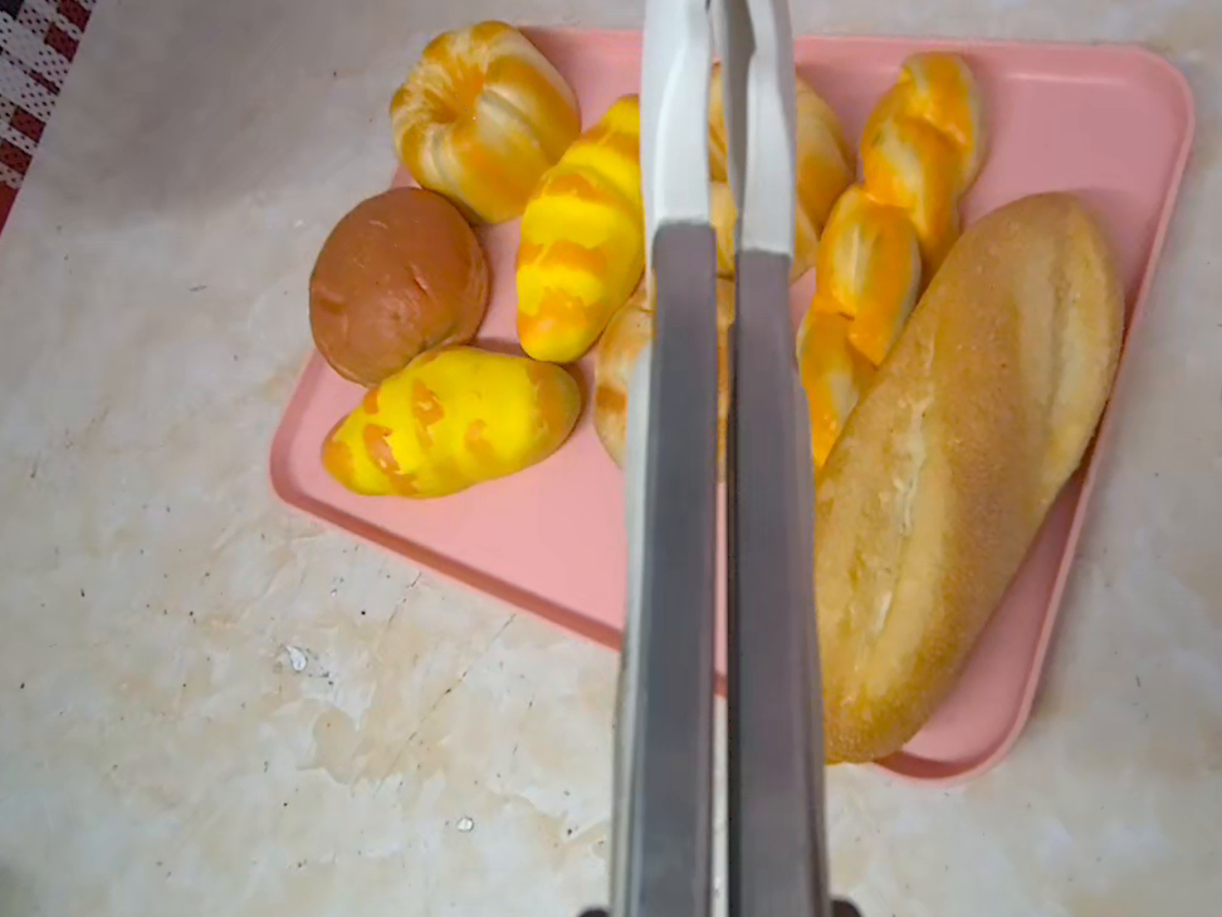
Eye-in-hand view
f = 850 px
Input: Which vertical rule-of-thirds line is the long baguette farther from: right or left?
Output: Left
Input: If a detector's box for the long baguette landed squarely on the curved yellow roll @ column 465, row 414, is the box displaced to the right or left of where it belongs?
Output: Left
